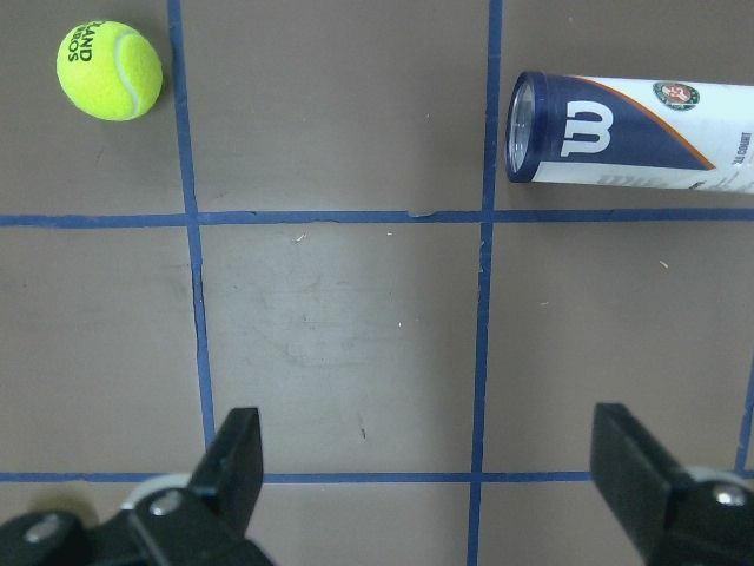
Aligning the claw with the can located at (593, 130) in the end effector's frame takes 11.4 centimetres to the right and 9.3 centimetres up.
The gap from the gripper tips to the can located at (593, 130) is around 26.1 centimetres.
